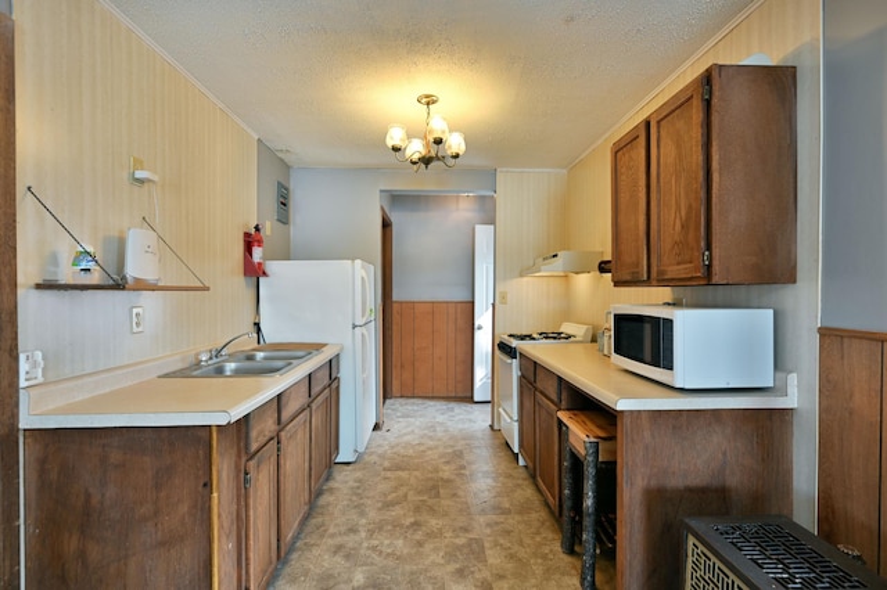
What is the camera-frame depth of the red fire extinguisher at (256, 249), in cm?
308.0
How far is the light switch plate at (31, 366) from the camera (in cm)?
140.8
